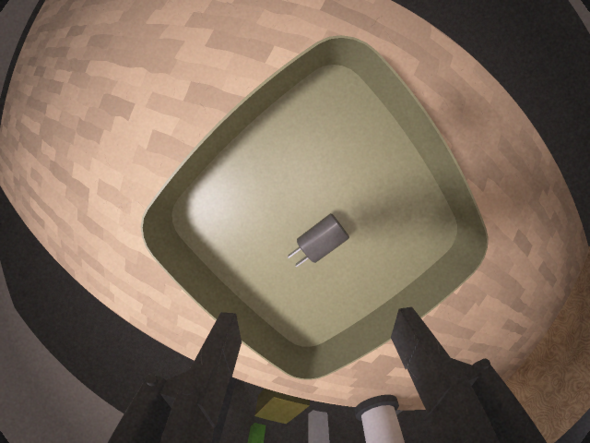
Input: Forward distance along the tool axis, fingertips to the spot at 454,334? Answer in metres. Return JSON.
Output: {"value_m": 0.134}
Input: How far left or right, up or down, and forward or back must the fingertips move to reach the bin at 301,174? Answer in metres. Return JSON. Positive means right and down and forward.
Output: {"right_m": -0.007, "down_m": -0.067, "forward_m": 0.137}
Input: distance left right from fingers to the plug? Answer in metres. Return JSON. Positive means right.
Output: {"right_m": 0.011}
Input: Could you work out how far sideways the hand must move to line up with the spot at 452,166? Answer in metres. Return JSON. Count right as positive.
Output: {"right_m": 0.127}
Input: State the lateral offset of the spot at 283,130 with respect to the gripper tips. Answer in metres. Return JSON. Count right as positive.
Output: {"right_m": -0.025}
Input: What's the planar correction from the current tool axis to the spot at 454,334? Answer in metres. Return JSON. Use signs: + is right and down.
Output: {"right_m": 0.253, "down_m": 0.174}
